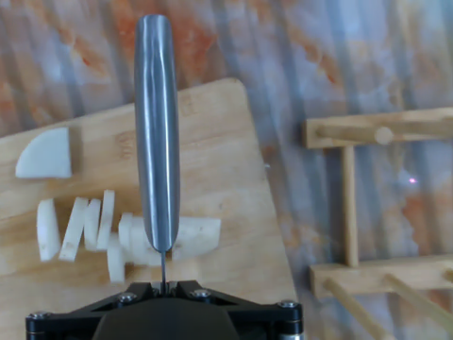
Question: Pretend the robot grabs the wooden rack at <400, 275> and brings it to the thin cut slice at <43, 161>. Does the gripper carry it left or right in the frame?
[A] right [B] left
Answer: B

Question: Would a finger opening of 20 mm be wide enough for the thin cut slice at <43, 161>?
[A] No [B] Yes
Answer: A

Question: To drag the wooden rack at <400, 275> across to the thin cut slice at <43, 161>, does it go up or down in the image?
[A] up [B] down
Answer: A

